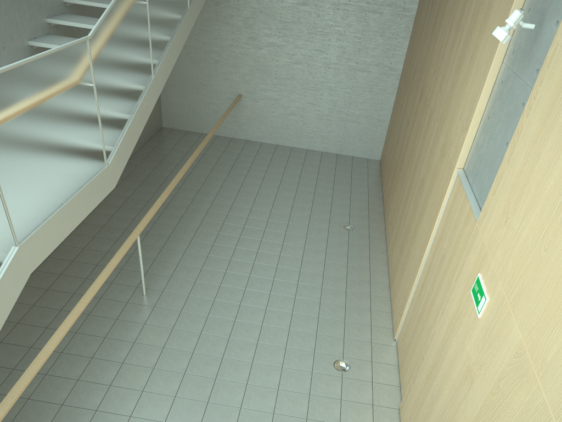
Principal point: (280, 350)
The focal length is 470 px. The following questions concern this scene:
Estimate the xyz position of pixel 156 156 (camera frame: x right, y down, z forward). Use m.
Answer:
(-2.35, -3.66, 8.79)

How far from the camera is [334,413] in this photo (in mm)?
4574

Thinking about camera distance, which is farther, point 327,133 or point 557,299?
point 327,133

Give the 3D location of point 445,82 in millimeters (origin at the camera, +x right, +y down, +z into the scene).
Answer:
(1776, -2882, 5020)

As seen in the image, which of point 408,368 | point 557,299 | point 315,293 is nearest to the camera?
point 557,299

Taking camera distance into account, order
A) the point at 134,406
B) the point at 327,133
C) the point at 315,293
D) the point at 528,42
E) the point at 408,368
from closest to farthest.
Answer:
the point at 528,42, the point at 134,406, the point at 408,368, the point at 315,293, the point at 327,133

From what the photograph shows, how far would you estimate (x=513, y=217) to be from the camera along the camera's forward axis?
273cm

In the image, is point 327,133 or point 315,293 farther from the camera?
point 327,133

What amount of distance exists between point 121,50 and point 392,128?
5849 mm

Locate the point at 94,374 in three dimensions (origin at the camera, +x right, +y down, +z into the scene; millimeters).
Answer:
(-1854, 235, 4625)

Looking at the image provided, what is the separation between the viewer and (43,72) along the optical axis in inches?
126

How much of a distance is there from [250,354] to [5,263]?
254cm

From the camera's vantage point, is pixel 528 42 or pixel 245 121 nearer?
pixel 528 42

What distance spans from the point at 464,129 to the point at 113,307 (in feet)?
13.3

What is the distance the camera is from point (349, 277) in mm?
6397

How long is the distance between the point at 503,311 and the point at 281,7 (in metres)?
8.28

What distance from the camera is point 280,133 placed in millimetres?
9763

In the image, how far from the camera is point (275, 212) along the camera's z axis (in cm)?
759

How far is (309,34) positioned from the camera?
28.0 ft

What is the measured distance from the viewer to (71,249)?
620cm

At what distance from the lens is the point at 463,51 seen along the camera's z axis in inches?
177

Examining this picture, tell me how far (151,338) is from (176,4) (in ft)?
12.9

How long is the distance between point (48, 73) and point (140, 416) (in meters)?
2.77
